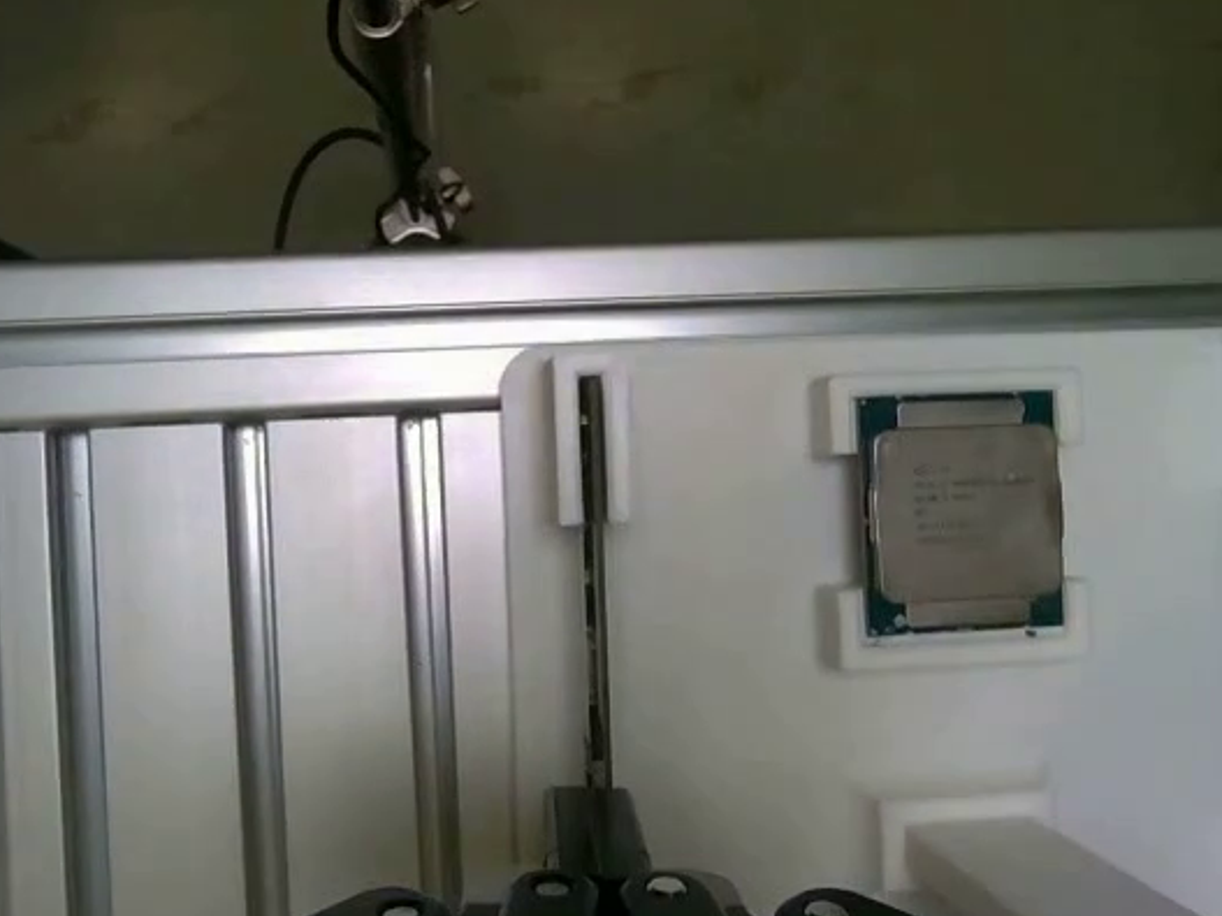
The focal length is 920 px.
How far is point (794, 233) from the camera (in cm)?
110.9
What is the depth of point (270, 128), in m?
1.08
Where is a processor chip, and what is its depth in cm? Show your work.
Pixel: (965, 522)
Opposite edges: (958, 398), (966, 627)
Size in pixels = √((966 - 958)² + (627 - 398)²) = 229 px
Real size ≈ 5.0 cm
Depth = focal length · real size / size in pixels = 920 · 5.0 / 229 = 20.1 cm
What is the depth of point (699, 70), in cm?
111.5
